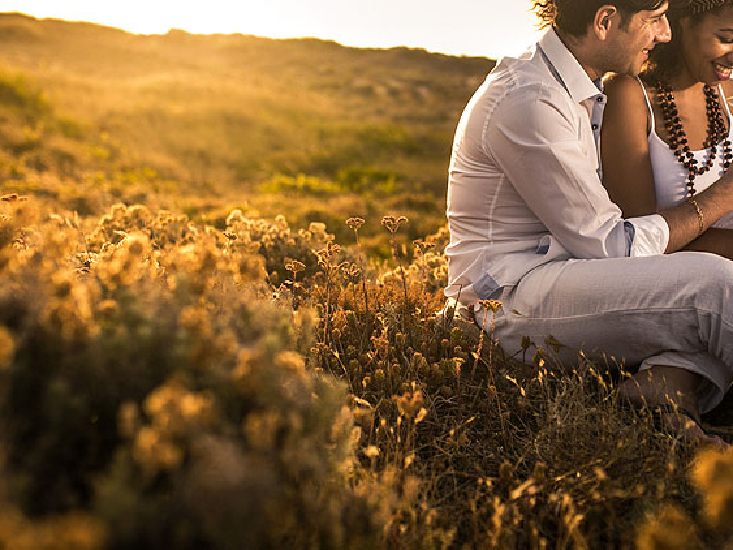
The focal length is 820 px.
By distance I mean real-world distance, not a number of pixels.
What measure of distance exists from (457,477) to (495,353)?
2.30 ft

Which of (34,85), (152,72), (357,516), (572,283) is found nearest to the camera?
(357,516)

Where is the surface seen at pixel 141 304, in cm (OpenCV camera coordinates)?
(-56, 7, 202)

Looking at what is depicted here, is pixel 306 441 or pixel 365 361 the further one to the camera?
pixel 365 361

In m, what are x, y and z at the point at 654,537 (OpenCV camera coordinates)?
(0.56, 0.51, 1.59)

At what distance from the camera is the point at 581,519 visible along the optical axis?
232cm

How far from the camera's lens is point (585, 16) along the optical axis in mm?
3216

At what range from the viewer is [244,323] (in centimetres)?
221

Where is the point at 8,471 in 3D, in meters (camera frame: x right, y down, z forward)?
(-0.70, 0.38, 1.61)

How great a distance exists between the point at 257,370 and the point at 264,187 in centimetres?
881

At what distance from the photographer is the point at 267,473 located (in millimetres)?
1637

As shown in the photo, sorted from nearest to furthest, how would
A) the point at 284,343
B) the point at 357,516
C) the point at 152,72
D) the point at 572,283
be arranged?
the point at 357,516, the point at 284,343, the point at 572,283, the point at 152,72

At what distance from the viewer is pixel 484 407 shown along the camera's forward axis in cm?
320

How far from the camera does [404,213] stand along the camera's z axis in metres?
8.58

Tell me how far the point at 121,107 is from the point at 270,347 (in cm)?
1340

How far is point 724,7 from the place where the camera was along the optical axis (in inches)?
137

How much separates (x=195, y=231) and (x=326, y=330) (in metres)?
1.49

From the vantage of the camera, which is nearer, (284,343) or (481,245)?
(284,343)

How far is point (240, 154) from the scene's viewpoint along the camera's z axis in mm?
12768

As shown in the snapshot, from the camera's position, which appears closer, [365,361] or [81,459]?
[81,459]

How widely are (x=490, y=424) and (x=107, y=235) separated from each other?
2.59m

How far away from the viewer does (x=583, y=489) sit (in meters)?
2.61

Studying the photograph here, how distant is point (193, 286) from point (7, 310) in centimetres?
46
